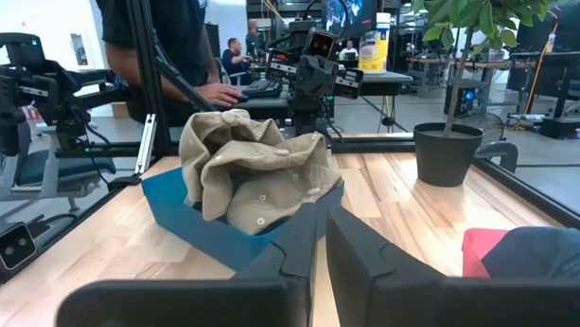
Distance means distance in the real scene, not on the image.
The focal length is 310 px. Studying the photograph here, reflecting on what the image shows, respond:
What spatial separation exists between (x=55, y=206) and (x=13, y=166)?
0.488m

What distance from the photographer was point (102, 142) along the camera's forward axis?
0.844 m

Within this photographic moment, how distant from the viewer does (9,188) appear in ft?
5.037

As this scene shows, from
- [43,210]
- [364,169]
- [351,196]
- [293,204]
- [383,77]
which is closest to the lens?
[293,204]

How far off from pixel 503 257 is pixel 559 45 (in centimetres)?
533.2

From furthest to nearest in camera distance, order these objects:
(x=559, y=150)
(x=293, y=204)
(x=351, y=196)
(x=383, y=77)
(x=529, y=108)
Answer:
(x=529, y=108) > (x=559, y=150) > (x=383, y=77) > (x=351, y=196) > (x=293, y=204)

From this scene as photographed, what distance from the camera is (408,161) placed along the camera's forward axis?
0.693m

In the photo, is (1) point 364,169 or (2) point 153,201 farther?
(1) point 364,169

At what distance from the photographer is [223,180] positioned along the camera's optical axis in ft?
1.151

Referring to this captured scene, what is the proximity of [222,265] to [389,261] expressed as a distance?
344 millimetres

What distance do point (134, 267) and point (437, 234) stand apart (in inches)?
15.85

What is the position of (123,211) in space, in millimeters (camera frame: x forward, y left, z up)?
(514, 280, -81)

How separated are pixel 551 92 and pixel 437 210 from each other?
514.9cm

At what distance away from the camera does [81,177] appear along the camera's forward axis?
165.9cm

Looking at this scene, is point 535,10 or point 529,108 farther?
point 529,108

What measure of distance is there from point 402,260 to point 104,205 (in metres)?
0.593

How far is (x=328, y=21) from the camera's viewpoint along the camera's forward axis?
4.313ft

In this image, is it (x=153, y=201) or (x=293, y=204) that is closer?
(x=293, y=204)

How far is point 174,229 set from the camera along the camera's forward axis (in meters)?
0.431

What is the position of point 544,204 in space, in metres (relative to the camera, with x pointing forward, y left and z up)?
(0.472, -0.401, -0.064)

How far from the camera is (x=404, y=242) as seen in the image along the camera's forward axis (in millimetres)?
410

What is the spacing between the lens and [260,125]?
449 mm

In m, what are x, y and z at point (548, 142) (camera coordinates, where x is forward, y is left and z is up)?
(3.645, -3.139, 0.253)
